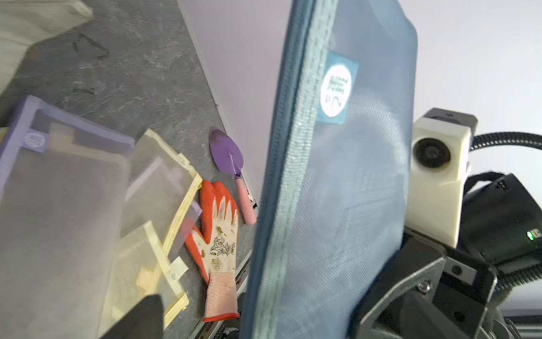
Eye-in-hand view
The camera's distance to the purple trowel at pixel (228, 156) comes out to 563 mm.
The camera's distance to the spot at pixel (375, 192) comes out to 115 mm.
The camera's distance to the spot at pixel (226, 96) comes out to 644 mm.
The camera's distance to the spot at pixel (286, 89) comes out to 67 mm.
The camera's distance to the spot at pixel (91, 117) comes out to 358 mm.
